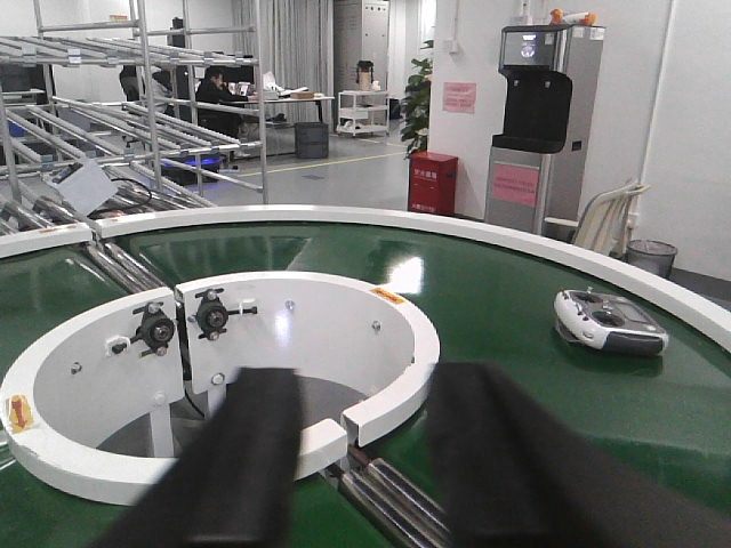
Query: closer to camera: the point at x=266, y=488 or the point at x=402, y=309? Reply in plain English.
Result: In the comparison between the point at x=266, y=488 and the point at x=402, y=309, the closer to the camera is the point at x=266, y=488.
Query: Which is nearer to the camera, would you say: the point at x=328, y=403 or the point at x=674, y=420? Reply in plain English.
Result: Checking the point at x=328, y=403 against the point at x=674, y=420, the one with less depth is the point at x=674, y=420.
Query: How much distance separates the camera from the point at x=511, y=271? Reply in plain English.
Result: Looking through the camera, the point at x=511, y=271 is about 50.6 inches away.
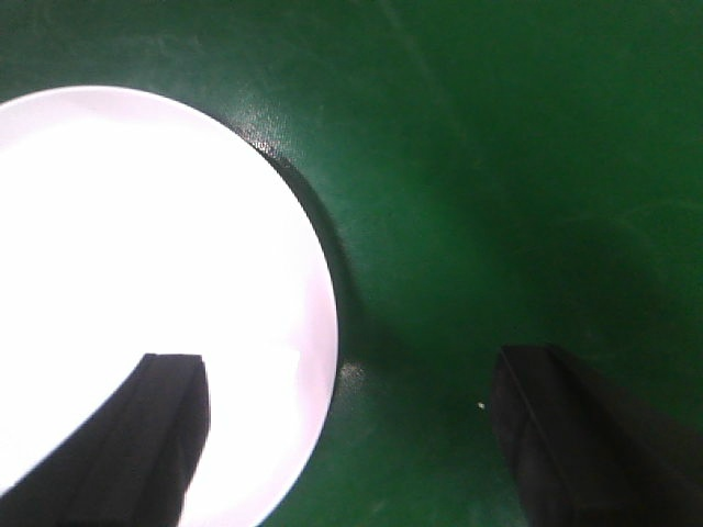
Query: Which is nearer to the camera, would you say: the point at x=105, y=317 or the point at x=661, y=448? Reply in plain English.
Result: Checking the point at x=105, y=317 against the point at x=661, y=448, the one with less depth is the point at x=661, y=448.
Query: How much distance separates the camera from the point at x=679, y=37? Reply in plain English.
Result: Looking through the camera, the point at x=679, y=37 is about 8.0 inches away.
